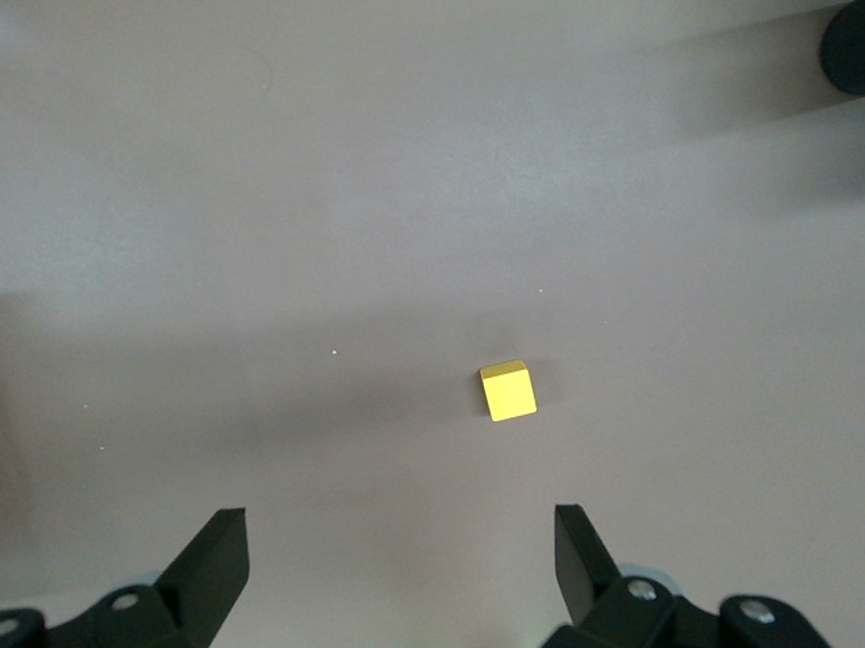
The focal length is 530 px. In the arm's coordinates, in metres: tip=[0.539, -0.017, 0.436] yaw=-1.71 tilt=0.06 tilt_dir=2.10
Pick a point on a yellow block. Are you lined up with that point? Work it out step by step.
Yellow block: pixel (506, 381)
Spot straight below the gripper: (441, 319)
Gap right in the image ≈ 0.069 m
Gap up in the image ≈ -0.060 m
Image right, in the arm's axes = (cos(yaw), sin(yaw)) = (cos(-1.71), sin(-1.71)) = (-0.139, -0.990)
Image up, in the arm's axes = (-sin(yaw), cos(yaw)) = (0.990, -0.139)
Move = gap right × image right + gap up × image up = 0.069 × (-0.139, -0.990) + (-0.060) × (0.990, -0.139) = (-0.069, -0.060) m
Target = tip + move = (0.539, -0.017) + (-0.069, -0.060) = (0.470, -0.077) m
Distance to move = √((-0.069)² + (-0.060)²) = 0.091 m
Lined up (within 0.02 m)? 0.091 ≥ 0.02, so no
